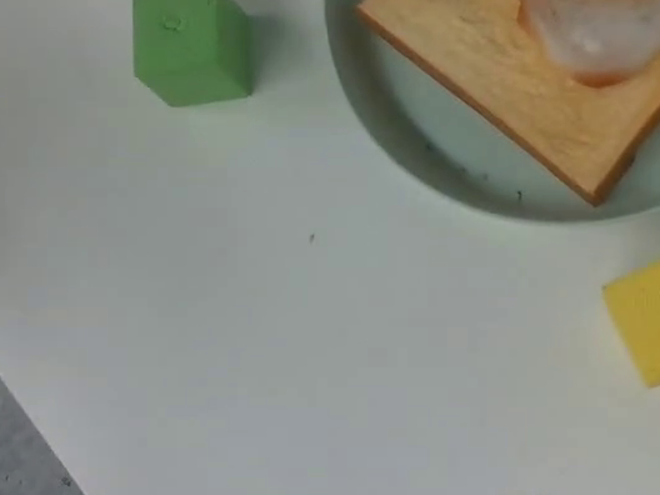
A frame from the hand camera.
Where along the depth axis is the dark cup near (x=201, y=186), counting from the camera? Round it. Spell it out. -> not in view
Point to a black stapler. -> no black stapler visible
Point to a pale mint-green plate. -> (x=403, y=135)
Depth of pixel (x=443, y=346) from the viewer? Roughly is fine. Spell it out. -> four hundred twelve millimetres
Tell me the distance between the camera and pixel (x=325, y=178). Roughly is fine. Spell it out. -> four hundred forty millimetres
